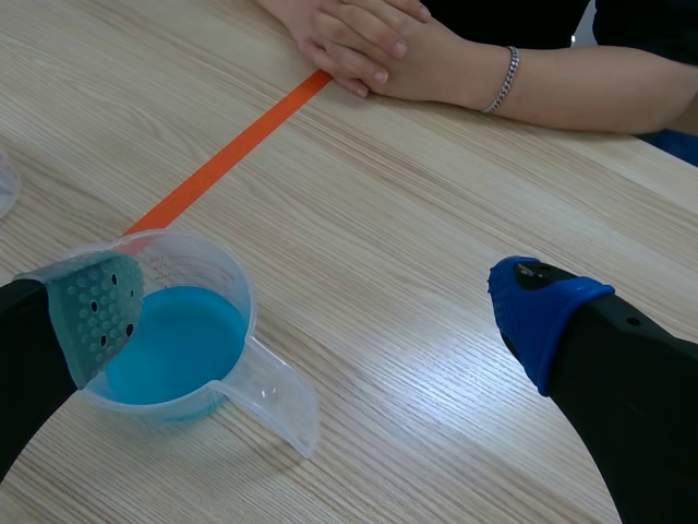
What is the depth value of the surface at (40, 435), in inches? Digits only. 9.6
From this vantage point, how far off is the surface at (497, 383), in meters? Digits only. 0.301
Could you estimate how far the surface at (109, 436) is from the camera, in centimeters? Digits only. 24.9
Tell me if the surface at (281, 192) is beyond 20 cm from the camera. Yes.
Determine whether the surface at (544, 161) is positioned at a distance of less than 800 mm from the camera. Yes.
